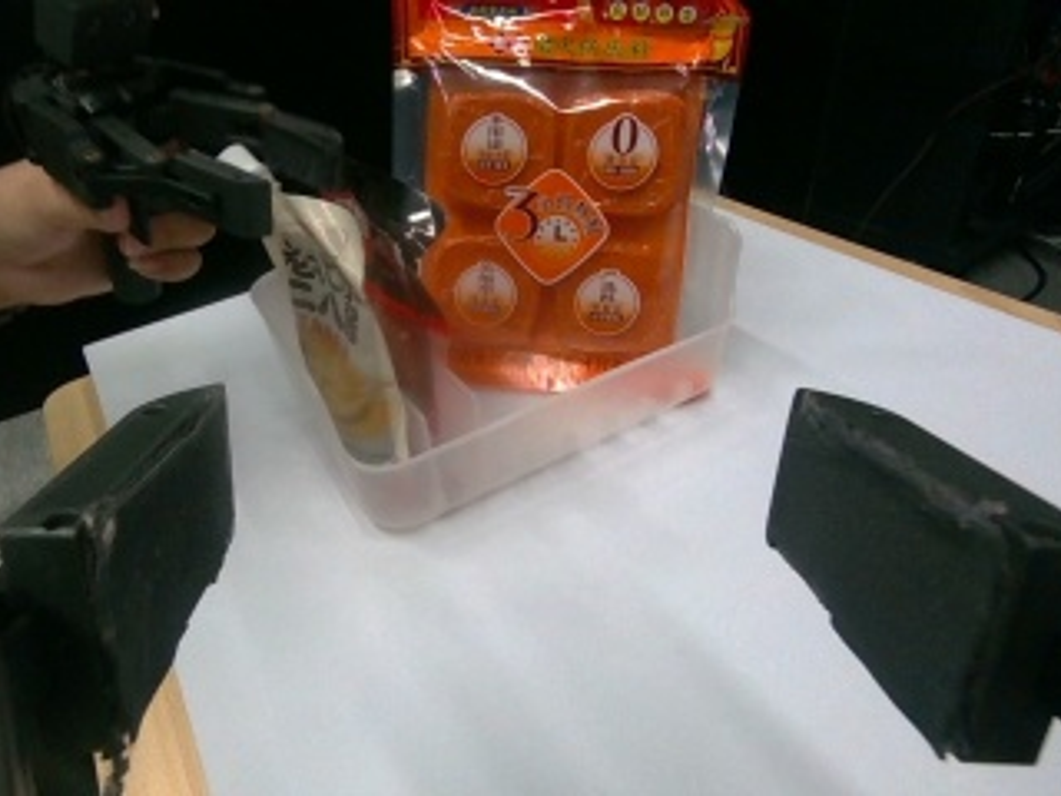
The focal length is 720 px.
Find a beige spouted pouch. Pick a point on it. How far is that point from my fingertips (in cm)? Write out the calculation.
Where the fingertips would meet: pixel (486, 438), depth ≈ 11.2 cm
Beige spouted pouch: pixel (316, 250), depth ≈ 29.7 cm
Forward = object depth − fingertip depth = 29.7 − 11.2 = 18.5 cm
Right of the fingertips ≈ -5.5 cm
Down from the fingertips ≈ -6.7 cm
Distance = √(forward² + right² + down²) = √(18.5² + (-5.5)² + (-6.7)²) = 20.4 cm
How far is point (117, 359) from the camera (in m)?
0.53
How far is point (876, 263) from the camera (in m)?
0.51
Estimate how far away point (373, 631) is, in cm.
31.0
